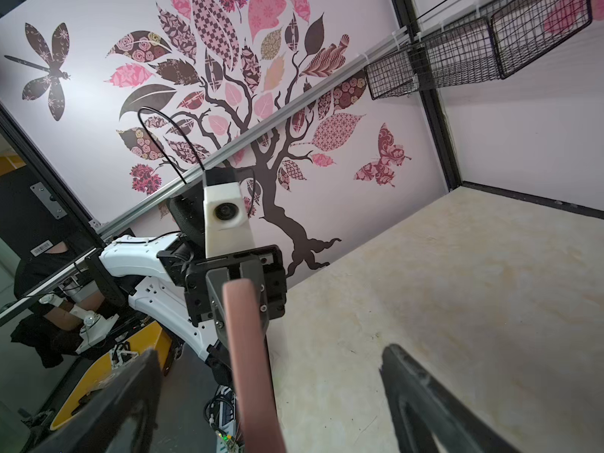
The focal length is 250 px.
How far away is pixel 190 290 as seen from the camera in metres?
0.230

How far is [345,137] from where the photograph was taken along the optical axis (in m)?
0.782

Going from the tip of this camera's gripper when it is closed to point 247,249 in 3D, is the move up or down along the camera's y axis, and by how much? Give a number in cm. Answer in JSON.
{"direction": "up", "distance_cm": 2.5}

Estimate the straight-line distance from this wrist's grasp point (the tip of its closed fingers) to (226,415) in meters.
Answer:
0.579

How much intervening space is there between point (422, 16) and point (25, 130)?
1066 millimetres

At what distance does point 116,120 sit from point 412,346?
33.36 inches

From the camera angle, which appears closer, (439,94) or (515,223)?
(515,223)

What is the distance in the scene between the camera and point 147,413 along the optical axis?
0.267ft

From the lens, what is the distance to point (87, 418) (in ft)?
0.194

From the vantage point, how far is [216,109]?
66.8 cm

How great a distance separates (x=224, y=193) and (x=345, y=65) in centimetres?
65.6

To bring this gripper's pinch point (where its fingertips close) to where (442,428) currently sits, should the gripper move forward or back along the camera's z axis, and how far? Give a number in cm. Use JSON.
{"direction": "back", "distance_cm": 2.5}

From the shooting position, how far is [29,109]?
557 mm

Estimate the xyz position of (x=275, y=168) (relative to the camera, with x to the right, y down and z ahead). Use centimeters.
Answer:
(-8.4, -16.5, 75.8)

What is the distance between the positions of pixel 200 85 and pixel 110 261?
47.7 cm

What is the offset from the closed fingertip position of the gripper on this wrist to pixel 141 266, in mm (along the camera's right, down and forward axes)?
(-264, 18, 312)

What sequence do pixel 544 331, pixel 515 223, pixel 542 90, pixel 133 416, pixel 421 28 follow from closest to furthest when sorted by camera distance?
pixel 133 416
pixel 544 331
pixel 542 90
pixel 515 223
pixel 421 28

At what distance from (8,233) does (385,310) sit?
1018 millimetres

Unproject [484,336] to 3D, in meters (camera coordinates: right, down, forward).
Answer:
(0.294, 0.167, 0.465)

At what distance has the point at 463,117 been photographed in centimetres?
75.3

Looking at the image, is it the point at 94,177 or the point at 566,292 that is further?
the point at 94,177

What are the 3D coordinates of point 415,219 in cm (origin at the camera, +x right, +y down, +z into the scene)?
(33.0, -2.2, 80.2)

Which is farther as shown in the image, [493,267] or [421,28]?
[421,28]

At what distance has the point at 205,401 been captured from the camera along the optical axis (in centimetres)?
59.0

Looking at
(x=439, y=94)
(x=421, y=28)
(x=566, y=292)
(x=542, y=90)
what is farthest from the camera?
(x=439, y=94)

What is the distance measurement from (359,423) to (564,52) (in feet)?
2.274

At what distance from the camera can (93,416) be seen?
0.060 m
